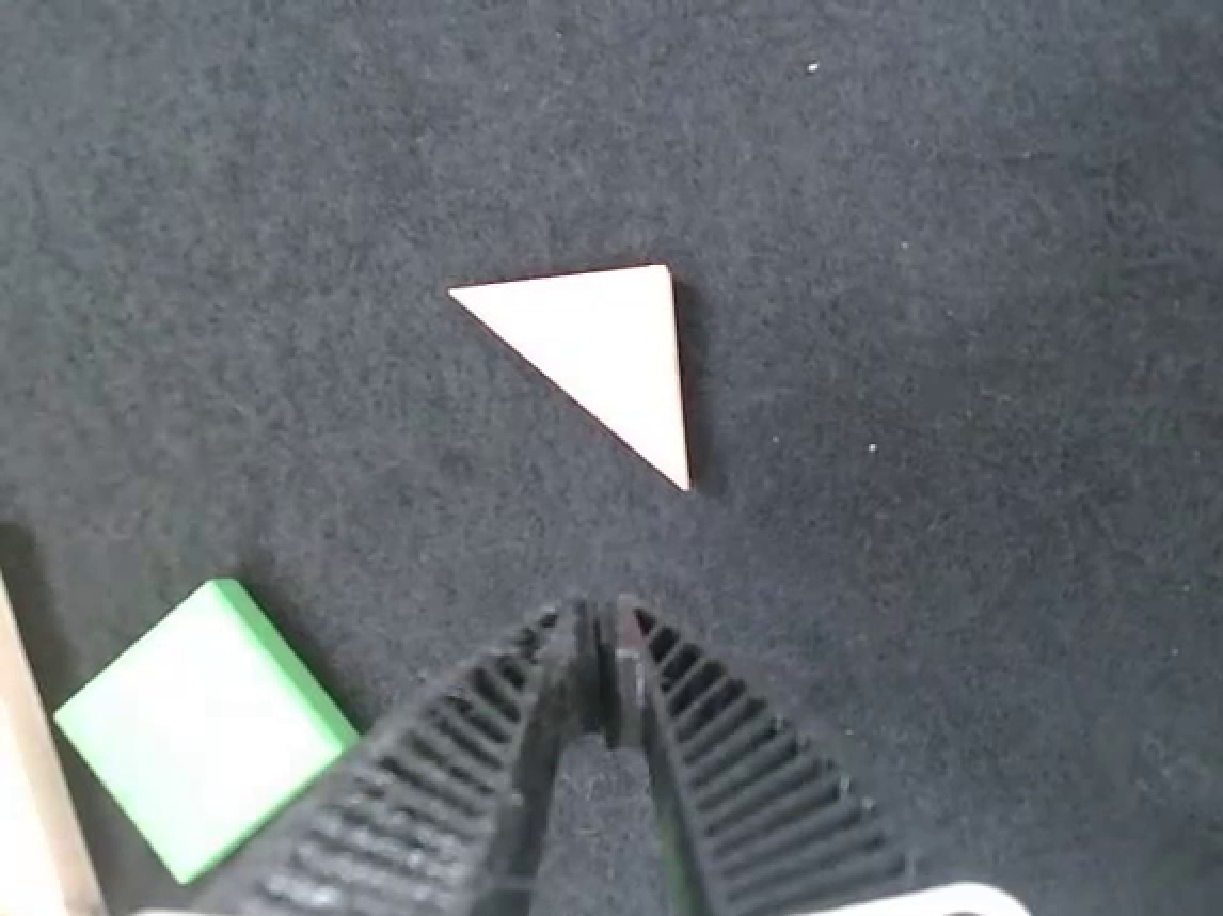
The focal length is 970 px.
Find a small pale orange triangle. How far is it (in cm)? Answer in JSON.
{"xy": [600, 353], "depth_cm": 16.2}
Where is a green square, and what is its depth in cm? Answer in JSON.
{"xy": [203, 729], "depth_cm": 15.8}
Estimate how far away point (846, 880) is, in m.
0.083
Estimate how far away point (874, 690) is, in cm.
15.9
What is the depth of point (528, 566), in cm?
16.4
